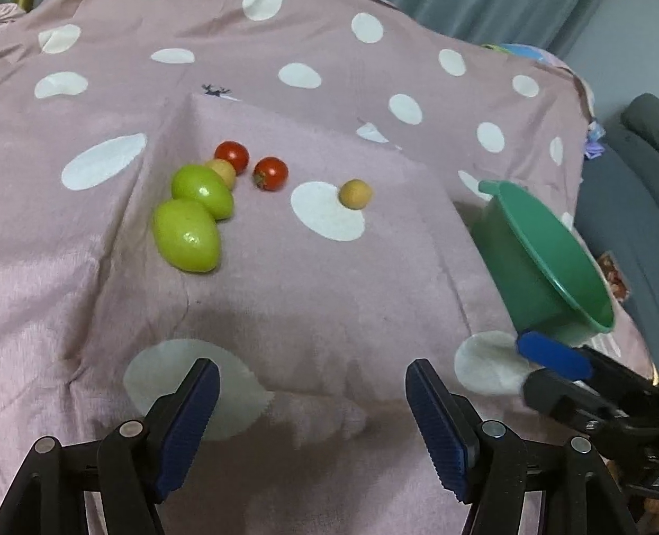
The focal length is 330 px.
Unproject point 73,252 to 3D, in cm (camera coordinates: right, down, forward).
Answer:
(-12.3, -0.9, 12.2)

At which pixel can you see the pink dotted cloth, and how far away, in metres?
[52,287], 0.112 metres

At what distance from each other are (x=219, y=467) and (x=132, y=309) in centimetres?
9.0

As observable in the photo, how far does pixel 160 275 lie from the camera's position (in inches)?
6.52

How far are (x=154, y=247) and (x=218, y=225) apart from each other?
0.053 metres

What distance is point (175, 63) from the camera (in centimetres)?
35.9

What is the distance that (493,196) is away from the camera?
28.4cm

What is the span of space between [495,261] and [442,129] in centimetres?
38.4

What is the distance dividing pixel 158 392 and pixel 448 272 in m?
0.232

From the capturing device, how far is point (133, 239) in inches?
6.25

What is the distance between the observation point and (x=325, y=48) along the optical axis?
0.474 meters

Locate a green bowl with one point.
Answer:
(542, 261)

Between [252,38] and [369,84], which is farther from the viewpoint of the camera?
[369,84]

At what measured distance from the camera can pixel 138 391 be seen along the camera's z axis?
0.104m

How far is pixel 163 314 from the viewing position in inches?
6.07

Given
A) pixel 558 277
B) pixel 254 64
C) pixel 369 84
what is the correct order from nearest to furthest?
pixel 558 277 < pixel 254 64 < pixel 369 84

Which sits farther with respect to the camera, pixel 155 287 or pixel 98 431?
pixel 155 287

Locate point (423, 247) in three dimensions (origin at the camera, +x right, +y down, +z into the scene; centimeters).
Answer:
(8.2, -1.7, 27.9)

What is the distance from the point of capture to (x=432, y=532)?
125 mm
